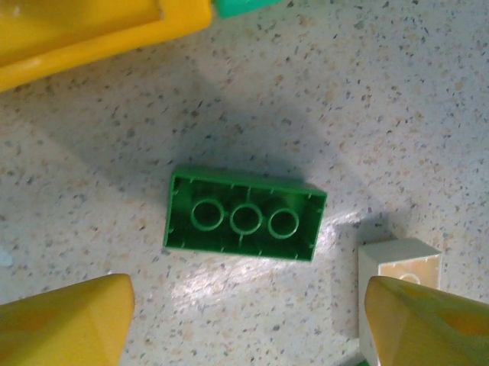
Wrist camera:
(1) Going left to right through the image, is the green oblong brick at 244,220 the first of the green oblong brick at 244,220 and the cream block at 399,264 you would count?
Solution: Yes
(2) If the gripper shifted slightly left, as seen from its camera, would its distance to the cream block at 399,264 become smaller or larger?
Solution: Larger
